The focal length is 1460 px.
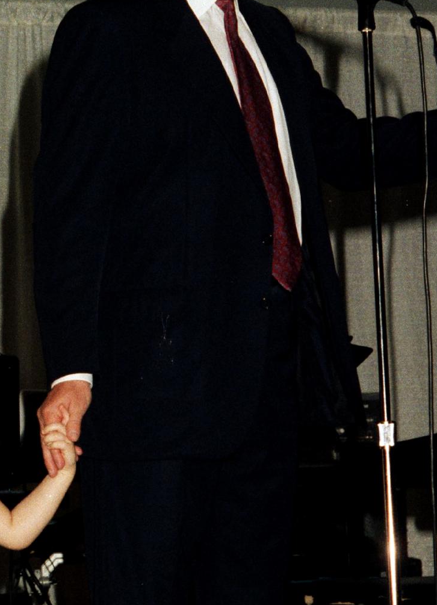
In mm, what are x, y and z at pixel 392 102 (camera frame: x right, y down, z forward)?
(645, -744, 5561)

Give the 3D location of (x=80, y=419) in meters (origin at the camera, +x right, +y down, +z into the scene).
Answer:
(-0.20, 0.17, 2.15)

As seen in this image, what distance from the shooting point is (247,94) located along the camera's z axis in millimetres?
2343

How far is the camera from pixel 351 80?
548 cm

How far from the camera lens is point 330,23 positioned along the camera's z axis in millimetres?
5491

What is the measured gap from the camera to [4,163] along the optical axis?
516cm

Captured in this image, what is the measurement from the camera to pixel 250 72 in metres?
2.37

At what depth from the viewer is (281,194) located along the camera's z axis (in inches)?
91.3

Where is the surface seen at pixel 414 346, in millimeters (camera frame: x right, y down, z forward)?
(720, 164, 5435)

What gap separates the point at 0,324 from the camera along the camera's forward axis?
509cm

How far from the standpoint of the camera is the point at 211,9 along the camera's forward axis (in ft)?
7.83

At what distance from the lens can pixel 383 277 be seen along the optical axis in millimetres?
2044
